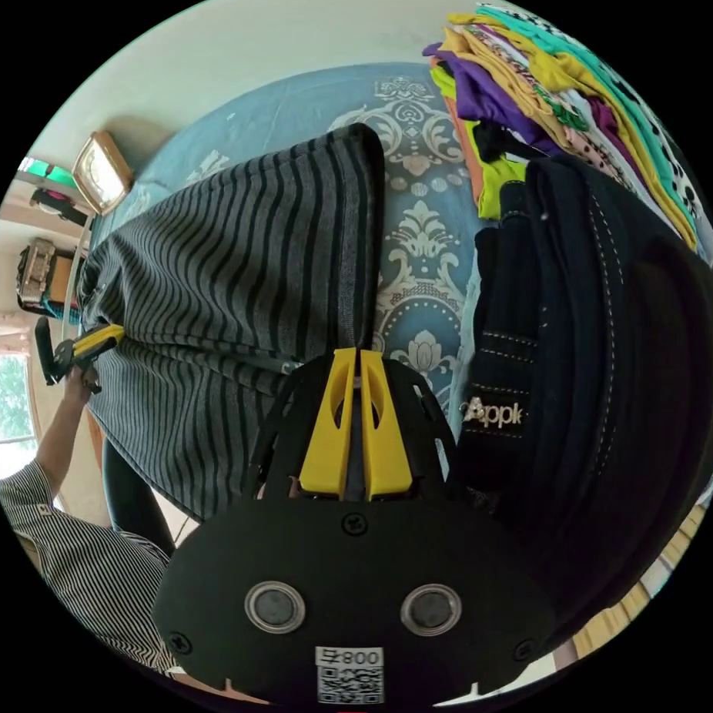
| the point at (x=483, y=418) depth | 0.086 metres |
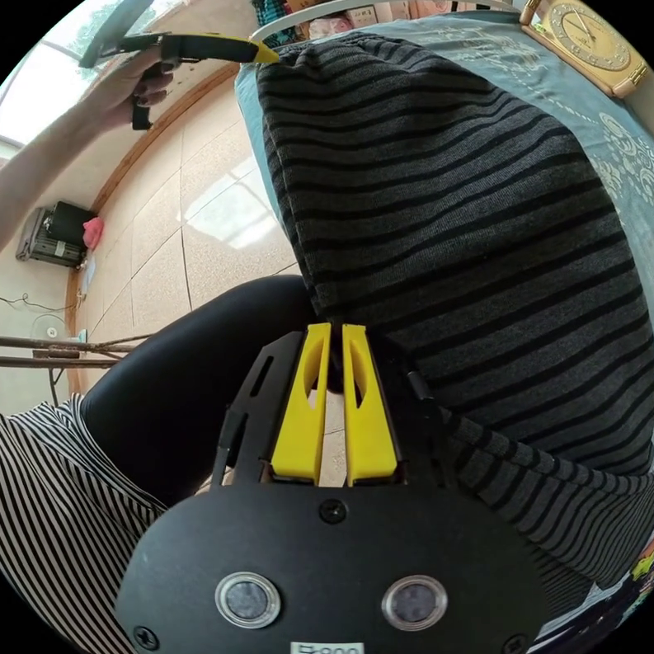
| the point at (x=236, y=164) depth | 1.053 metres |
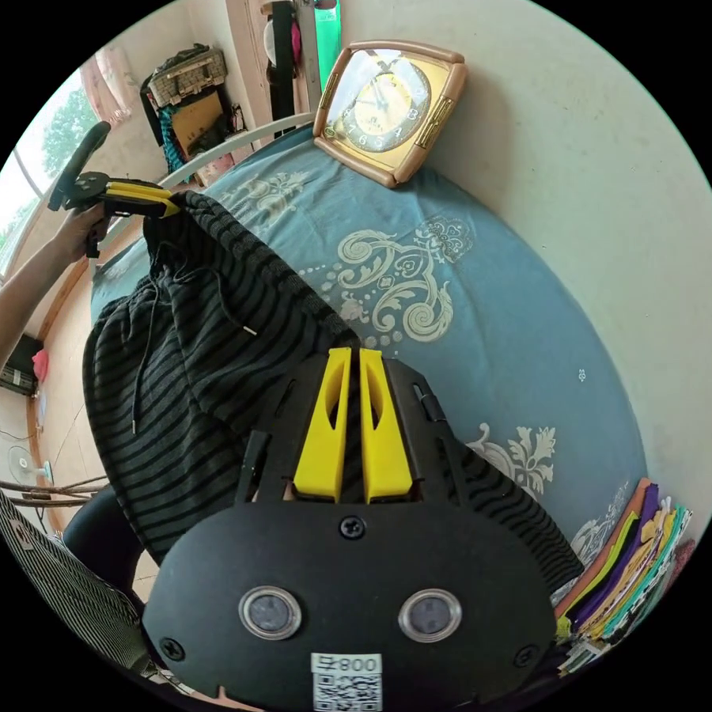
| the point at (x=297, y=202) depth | 0.420 metres |
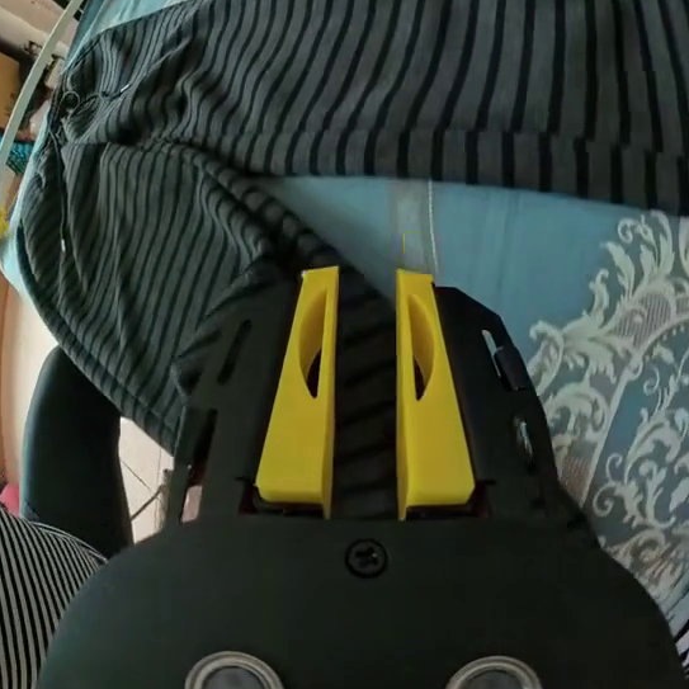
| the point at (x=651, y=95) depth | 0.164 metres |
